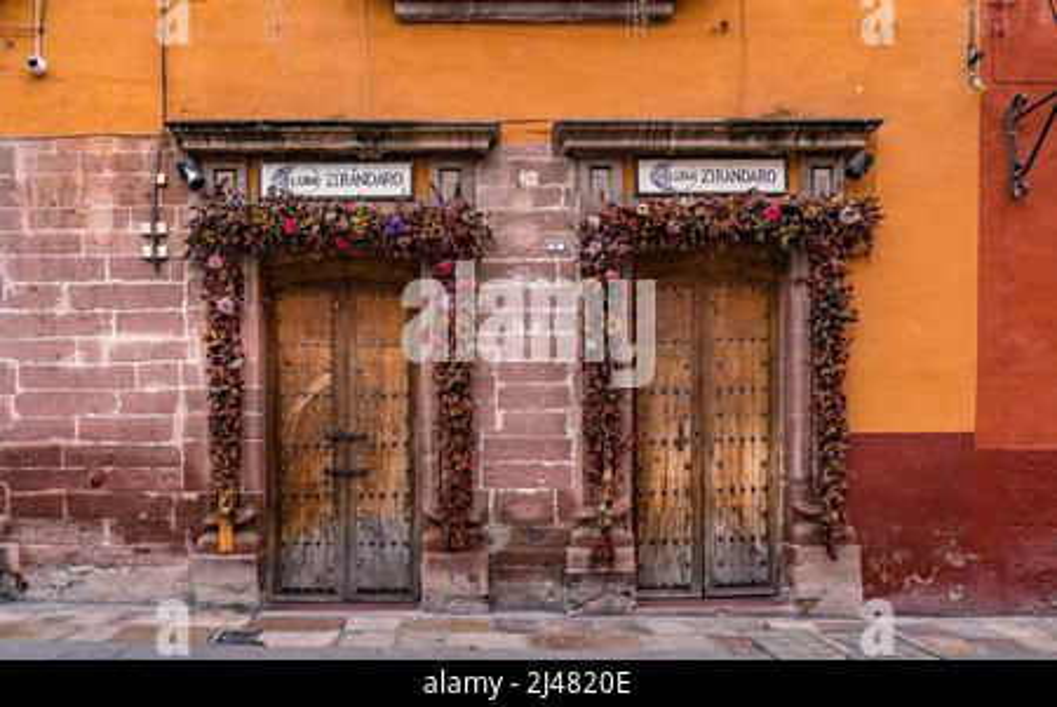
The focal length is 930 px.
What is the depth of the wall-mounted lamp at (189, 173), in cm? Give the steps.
Edge pixels: (182, 157), (200, 190)
Actual size ~ 27.0 cm
Size in pixels = sqrt((200 - 182)**2 + (190 - 157)**2) = 38 px
Depth = focal length * actual size / size in pixels = 930 * 27.0 / 38 = 660.8 cm
